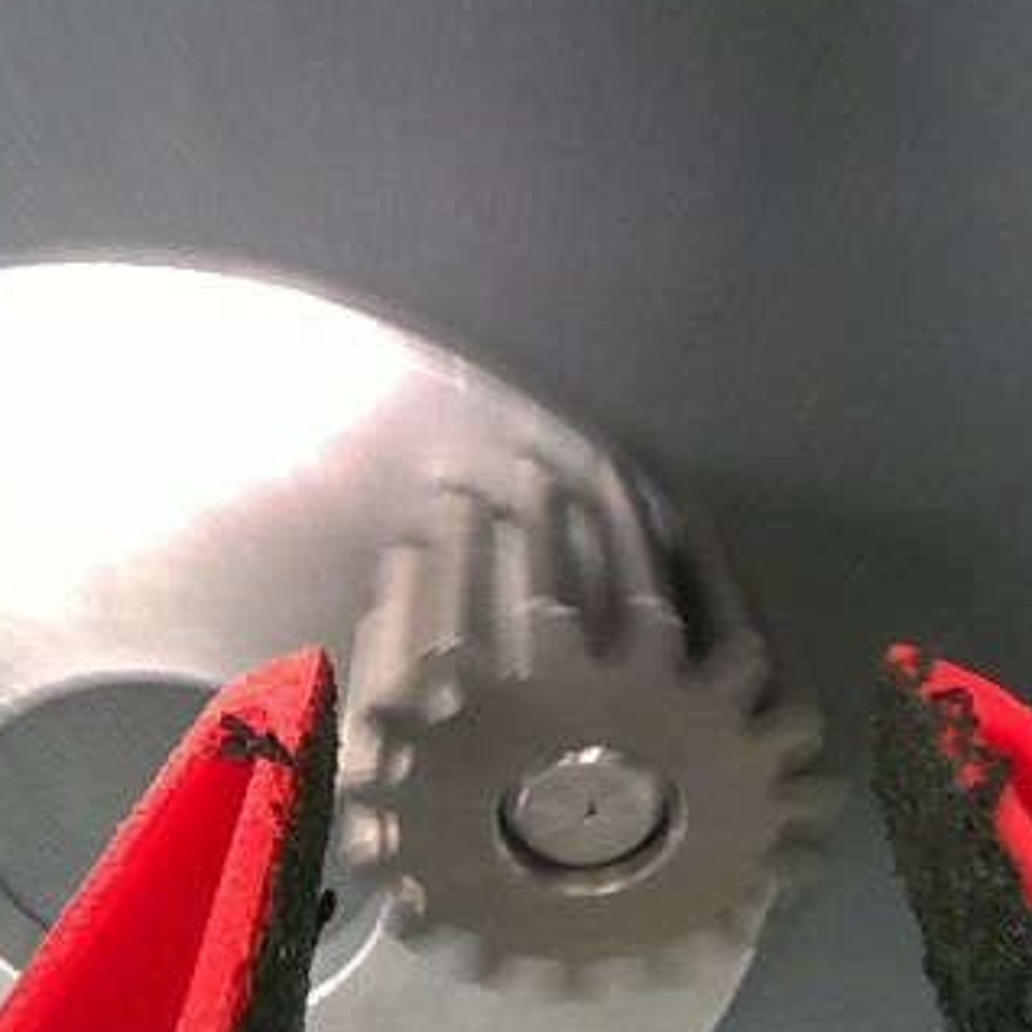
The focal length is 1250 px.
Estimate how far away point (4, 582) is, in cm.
13.0
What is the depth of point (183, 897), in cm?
7.1
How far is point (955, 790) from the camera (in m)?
0.079
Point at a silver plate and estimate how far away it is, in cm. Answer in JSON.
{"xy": [63, 436], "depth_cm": 12.5}
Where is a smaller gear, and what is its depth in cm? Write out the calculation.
Location: (582, 803)
Edges: (388, 555), (706, 940)
Size in the image = √((706 - 388)² + (940 - 555)²) = 499 px
Physical size ≈ 4.6 cm
Distance = focal length × physical size / size in the image = 1250 × 4.6 / 499 = 11.5 cm
